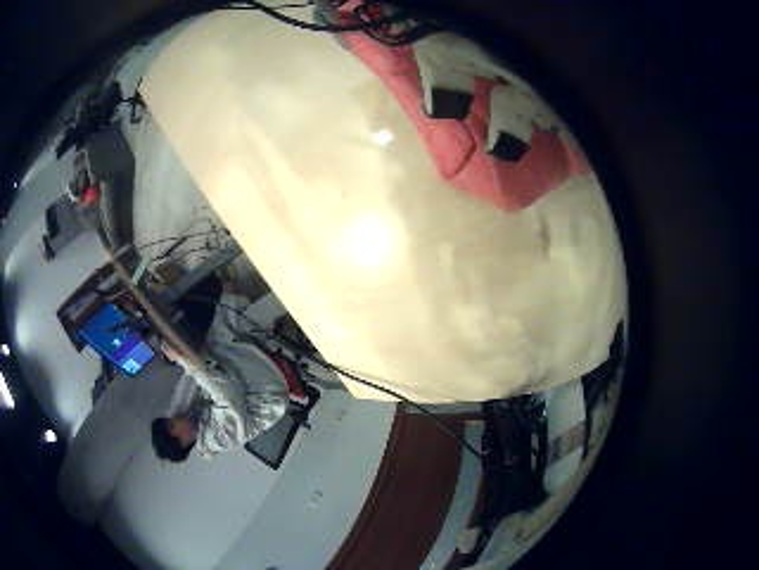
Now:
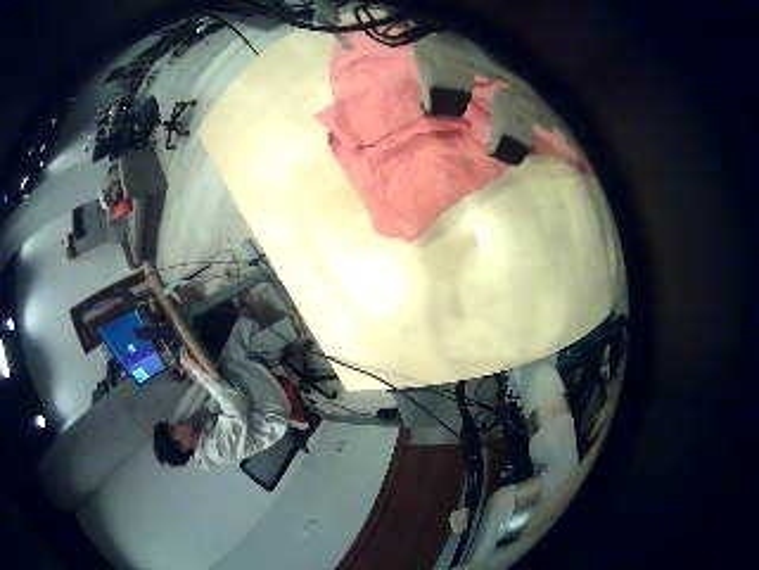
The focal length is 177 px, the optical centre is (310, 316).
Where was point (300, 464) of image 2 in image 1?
[302, 439]
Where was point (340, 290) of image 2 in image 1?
[355, 284]
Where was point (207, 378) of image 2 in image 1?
[194, 369]
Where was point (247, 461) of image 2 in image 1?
[251, 443]
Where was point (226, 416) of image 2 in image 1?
[218, 407]
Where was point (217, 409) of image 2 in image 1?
[210, 399]
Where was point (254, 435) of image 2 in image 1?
[254, 419]
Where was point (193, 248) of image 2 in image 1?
[168, 221]
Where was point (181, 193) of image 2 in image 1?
[150, 162]
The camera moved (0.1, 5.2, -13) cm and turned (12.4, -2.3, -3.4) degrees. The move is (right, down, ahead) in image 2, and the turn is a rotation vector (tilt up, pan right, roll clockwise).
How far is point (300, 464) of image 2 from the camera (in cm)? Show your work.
In image 1: (302, 439)
Lens distortion: too large to triangulate
Estimated depth ≈ 145.0 cm
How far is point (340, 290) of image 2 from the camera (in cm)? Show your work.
In image 1: (355, 284)
Lens distortion: small
With the camera's turn undone = (355, 284) rotated by (-12.4, 2.3, 3.4) degrees = (363, 325)
Shift in y = 325 - 290 = 35 px
Pixels from centre = 325 - 316 = 9 px
Depth = (focal length * move down - pixels from centre * move ahead) / shift = (177 * 5.2 - 9 * (-13)) / 35 = (920.4 - (-117)) / 35 = 1037.4 / 35 = 29.6 cm
